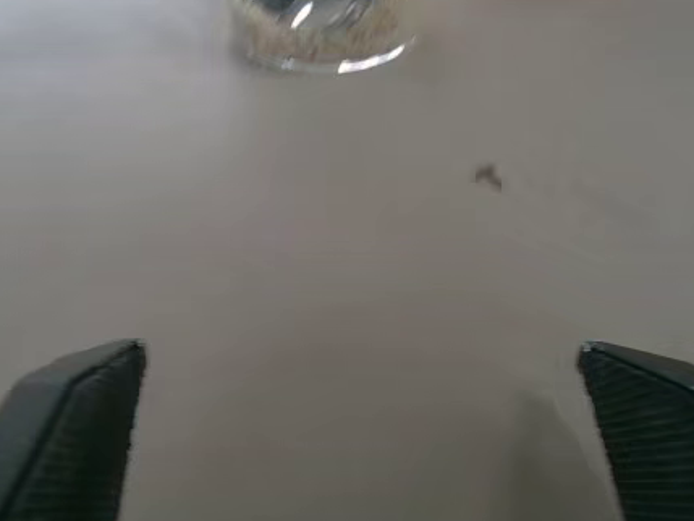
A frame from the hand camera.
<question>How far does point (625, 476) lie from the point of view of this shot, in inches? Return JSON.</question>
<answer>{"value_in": 3.5}</answer>
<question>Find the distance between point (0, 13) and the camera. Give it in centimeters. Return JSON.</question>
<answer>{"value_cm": 22.1}</answer>
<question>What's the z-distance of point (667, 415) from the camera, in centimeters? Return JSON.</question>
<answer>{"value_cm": 7.9}</answer>
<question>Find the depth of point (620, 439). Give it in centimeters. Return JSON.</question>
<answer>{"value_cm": 9.0}</answer>
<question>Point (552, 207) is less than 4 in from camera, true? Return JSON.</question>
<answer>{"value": false}</answer>
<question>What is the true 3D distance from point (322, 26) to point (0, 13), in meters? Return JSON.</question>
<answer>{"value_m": 0.119}</answer>
